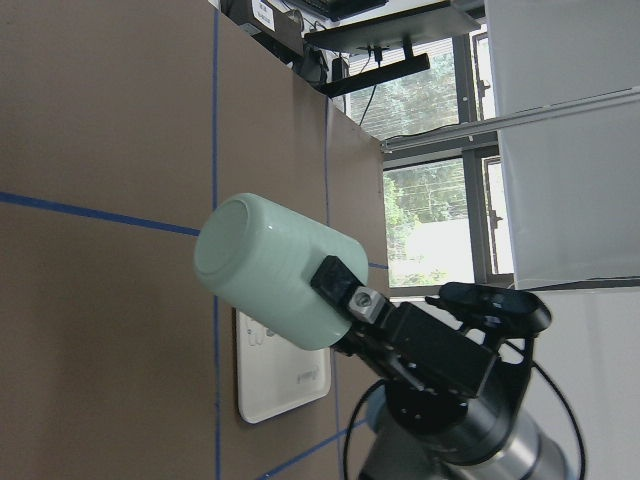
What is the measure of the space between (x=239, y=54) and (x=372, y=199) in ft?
1.824

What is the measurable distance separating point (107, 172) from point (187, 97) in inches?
7.69

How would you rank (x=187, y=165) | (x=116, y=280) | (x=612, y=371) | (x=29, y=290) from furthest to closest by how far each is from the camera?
(x=612, y=371) > (x=187, y=165) > (x=116, y=280) > (x=29, y=290)

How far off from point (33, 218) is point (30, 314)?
104 mm

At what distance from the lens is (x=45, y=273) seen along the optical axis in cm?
53.4

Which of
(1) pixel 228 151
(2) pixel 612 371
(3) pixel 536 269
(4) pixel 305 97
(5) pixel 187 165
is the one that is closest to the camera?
(5) pixel 187 165

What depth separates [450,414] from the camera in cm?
32.9

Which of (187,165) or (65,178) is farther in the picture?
(187,165)

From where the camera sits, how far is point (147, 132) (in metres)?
0.666

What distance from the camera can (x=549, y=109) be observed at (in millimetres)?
1485

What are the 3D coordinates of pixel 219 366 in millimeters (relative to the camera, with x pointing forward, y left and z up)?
(759, 220, -197)

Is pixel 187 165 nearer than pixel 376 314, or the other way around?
pixel 376 314

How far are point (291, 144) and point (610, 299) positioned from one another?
100.7 centimetres

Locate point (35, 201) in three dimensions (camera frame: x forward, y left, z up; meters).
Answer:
(0.534, 0.358, 0.042)

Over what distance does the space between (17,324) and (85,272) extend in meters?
0.088

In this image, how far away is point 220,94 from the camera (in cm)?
81.6

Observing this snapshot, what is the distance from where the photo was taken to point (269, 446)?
2.765 ft

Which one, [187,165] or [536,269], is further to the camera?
[536,269]

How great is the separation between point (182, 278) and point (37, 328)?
208 mm

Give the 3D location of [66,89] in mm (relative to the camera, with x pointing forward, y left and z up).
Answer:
(572, 347, 177)

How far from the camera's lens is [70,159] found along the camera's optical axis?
567 mm

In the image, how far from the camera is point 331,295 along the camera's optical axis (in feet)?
1.060

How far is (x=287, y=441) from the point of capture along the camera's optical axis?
0.897 metres
